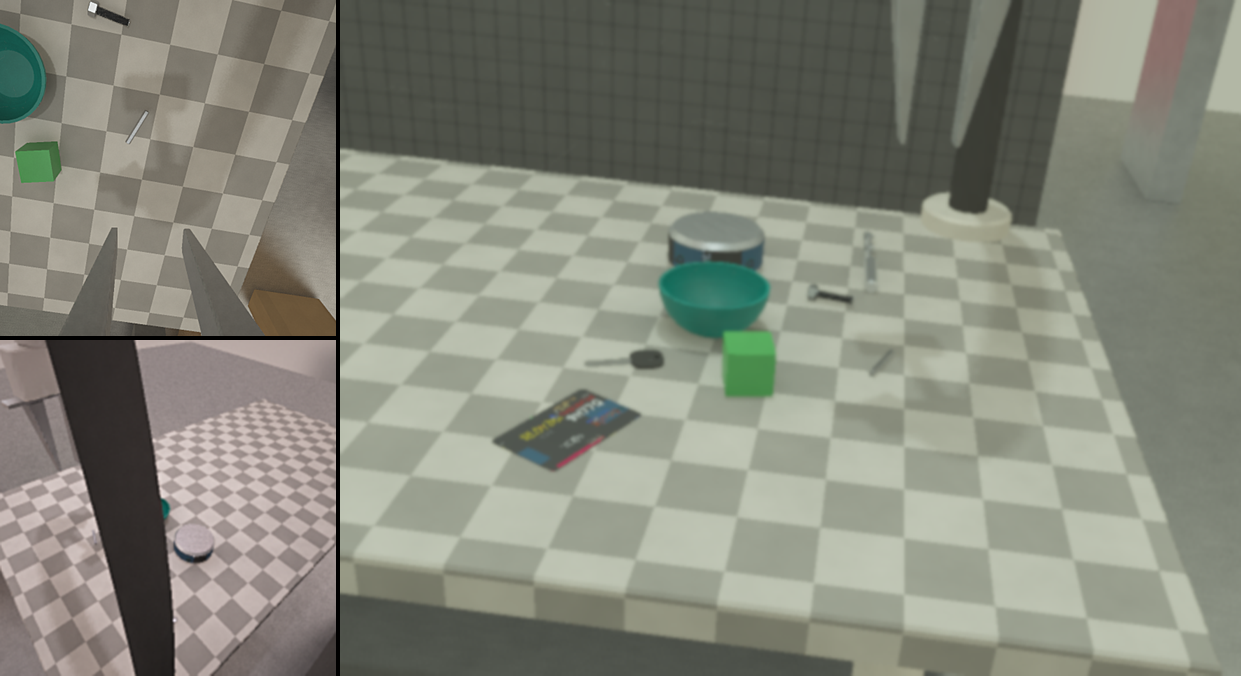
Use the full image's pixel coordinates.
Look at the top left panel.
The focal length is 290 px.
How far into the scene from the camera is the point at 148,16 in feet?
0.904

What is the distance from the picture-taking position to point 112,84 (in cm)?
29.3

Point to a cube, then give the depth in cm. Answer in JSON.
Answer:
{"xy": [38, 161], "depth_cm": 27.7}

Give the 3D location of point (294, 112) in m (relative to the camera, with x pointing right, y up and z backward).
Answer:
(0.133, 0.059, -0.326)

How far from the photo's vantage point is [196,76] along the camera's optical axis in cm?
30.0

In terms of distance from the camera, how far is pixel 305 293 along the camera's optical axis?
150.2 cm

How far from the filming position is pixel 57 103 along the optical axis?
0.292 metres

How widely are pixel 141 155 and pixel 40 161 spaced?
109mm

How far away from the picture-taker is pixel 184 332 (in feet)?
4.661

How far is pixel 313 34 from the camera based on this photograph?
0.300 metres

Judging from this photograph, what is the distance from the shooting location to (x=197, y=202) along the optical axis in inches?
13.80

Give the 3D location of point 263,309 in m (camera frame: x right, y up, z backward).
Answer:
(0.423, -0.639, -1.355)

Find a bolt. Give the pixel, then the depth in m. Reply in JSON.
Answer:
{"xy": [106, 13], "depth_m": 0.262}
